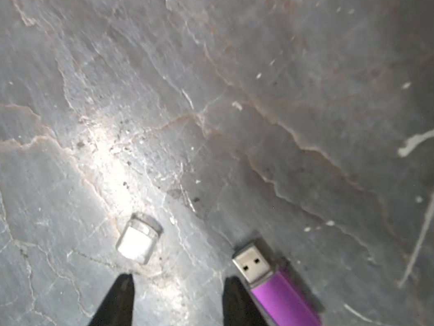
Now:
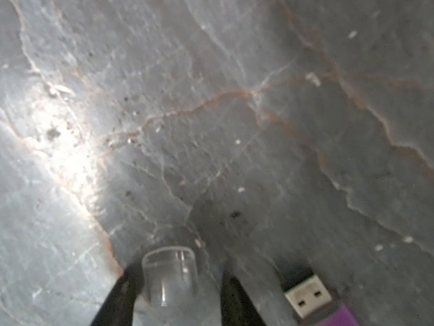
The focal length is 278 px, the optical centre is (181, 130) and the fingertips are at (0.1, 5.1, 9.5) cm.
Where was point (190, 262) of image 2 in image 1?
[168, 235]
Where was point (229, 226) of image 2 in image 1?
[192, 208]
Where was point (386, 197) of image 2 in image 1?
[305, 188]
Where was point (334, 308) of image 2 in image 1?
[272, 274]
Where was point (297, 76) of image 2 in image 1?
[226, 104]
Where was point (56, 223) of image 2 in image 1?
[81, 203]
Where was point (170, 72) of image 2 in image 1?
[146, 105]
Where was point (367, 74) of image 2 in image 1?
[273, 100]
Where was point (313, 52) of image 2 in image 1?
[234, 88]
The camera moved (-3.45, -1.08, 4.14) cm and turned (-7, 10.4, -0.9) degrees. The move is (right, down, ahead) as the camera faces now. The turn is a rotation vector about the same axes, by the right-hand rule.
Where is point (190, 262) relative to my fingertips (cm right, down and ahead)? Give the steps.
Match in image 1: (168, 235)
Lens distortion: small
Without the rotation = (168, 235) rotated by (7, -10.4, 0.9) degrees = (116, 199)
Disparity in x = 116 - 190 = -74 px
Pixels from centre = 116 - 181 = -65 px
Depth = (focal length * move right - pixels from centre * move ahead) / disparity = (278 * (-3.45) - (-65) * 4.14) / (-74) = (-959.1 - (-269.1)) / (-74) = -690 / (-74) = 9.3 cm
Right of the camera: about 0.3 cm
Down from the camera: about 4.1 cm
Offset = (right, down, depth) - fingertips = (0.3, 4.1, 9.3) - (0.1, 5.1, 9.5) = (0.2, -1.0, -0.2) cm
If I closed now, would that point be between the fingertips? yes
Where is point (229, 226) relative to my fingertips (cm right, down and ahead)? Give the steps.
Match in image 1: (192, 208)
Lens distortion: small
Without the rotation = (192, 208) rotated by (7, -10.4, 0.9) degrees = (141, 173)
Disparity in x = 141 - 229 = -88 px
Pixels from centre = 141 - 181 = -40 px
Depth = (focal length * move right - pixels from centre * move ahead) / disparity = (278 * (-3.45) - (-40) * 4.14) / (-88) = (-959.1 - (-165.6)) / (-88) = -793.5 / (-88) = 9.0 cm
Right of the camera: about 1.6 cm
Down from the camera: about 2.9 cm
Offset = (right, down, depth) - fingertips = (1.6, 2.9, 9.0) - (0.1, 5.1, 9.5) = (1.5, -2.2, -0.5) cm
If I closed now, would that point be between the fingertips? no
